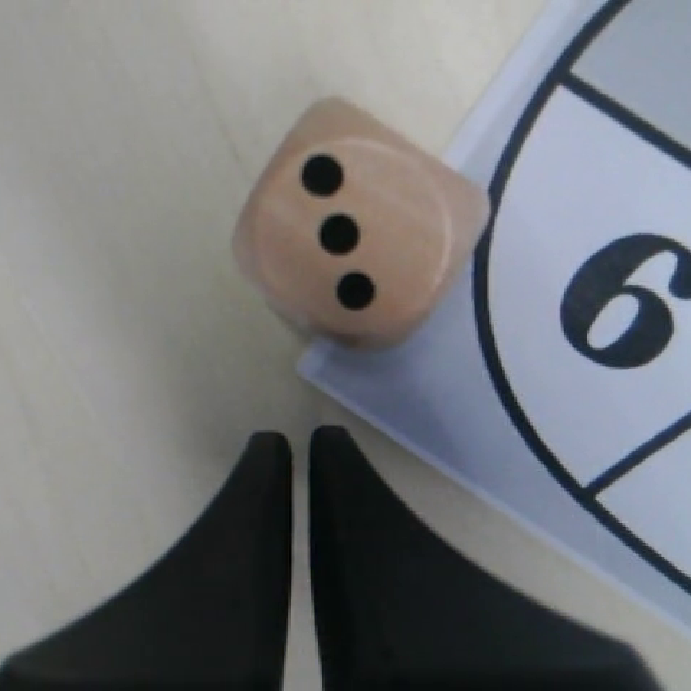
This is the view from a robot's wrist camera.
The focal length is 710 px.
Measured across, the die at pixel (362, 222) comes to 1.2 in.
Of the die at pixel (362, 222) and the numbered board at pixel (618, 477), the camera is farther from the numbered board.
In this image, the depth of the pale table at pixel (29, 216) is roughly 5.2 in.
